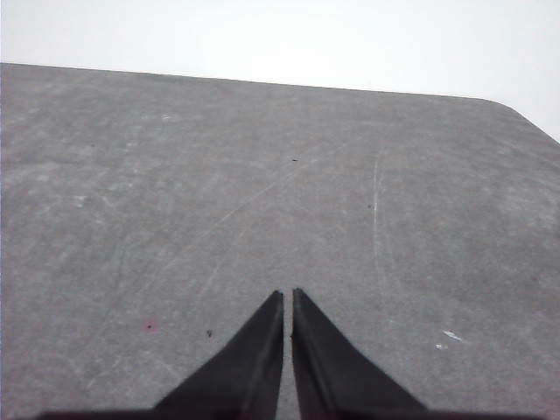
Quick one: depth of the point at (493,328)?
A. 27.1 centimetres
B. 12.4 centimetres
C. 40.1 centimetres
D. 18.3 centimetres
A. 27.1 centimetres
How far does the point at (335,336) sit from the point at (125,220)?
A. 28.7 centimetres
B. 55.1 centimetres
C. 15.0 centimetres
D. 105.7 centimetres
A. 28.7 centimetres
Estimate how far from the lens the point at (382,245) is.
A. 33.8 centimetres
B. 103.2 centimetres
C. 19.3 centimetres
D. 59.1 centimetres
A. 33.8 centimetres
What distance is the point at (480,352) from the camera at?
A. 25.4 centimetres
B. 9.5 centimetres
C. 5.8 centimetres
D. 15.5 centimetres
A. 25.4 centimetres
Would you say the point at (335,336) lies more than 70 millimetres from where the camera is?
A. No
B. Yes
B. Yes
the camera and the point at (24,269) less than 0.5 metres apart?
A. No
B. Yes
B. Yes
